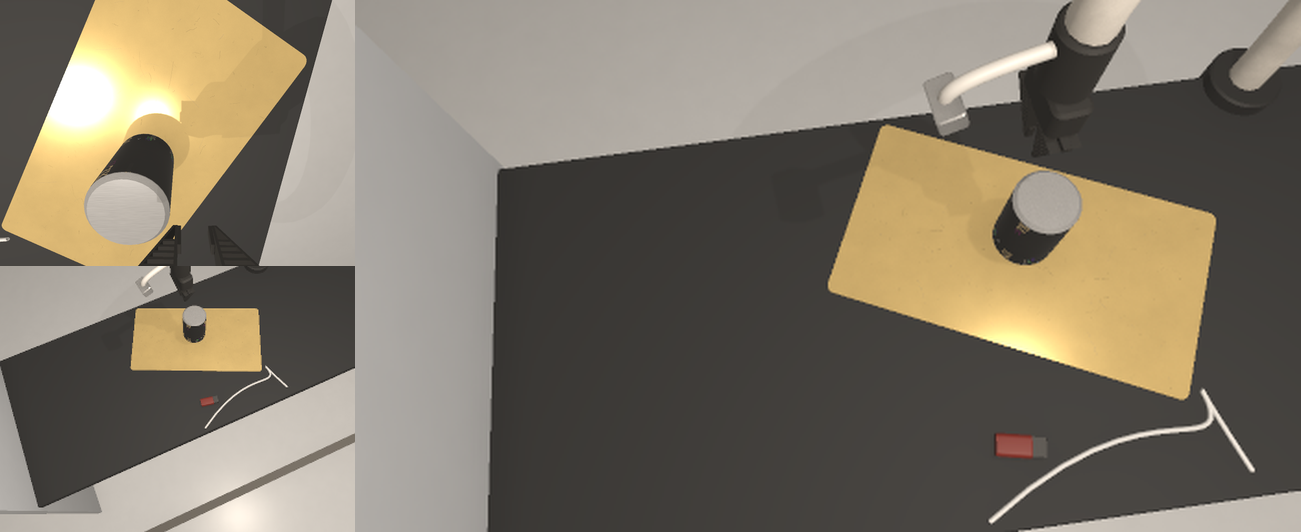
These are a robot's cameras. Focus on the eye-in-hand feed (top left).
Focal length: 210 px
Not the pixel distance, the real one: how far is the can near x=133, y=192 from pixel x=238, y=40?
19.5 cm
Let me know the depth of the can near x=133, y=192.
17.0 cm
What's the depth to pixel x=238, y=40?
23.5 cm
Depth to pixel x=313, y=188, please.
104.9 cm
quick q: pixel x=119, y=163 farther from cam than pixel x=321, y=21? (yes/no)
no
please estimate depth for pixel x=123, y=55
24.2 cm
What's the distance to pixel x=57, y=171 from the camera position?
28.9 cm
